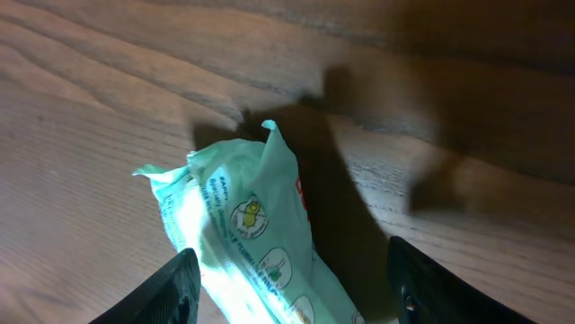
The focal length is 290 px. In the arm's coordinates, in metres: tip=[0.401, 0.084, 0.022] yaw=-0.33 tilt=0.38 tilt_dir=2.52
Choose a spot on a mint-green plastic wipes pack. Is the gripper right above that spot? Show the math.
Mint-green plastic wipes pack: at (230, 198)
Where the gripper would land: (284, 267)
Error right in the picture ≈ -0.017 m
Error up in the picture ≈ 0.023 m
Picture right, in the arm's axes = (cos(yaw), sin(yaw)) = (cos(-0.33), sin(-0.33)) = (0.946, -0.324)
Picture up, in the arm's axes = (-sin(yaw), cos(yaw)) = (0.324, 0.946)
Move = error right · picture right + error up · picture up = -0.017 · (0.946, -0.324) + 0.023 · (0.324, 0.946) = (-0.009, 0.027) m
New position = tip + move = (0.401, 0.084) + (-0.009, 0.027) = (0.392, 0.111) m
Distance to move = √((-0.009)² + 0.027²) = 0.028 m
Lined up (within 0.02 m)? 0.028 ≥ 0.02, so no
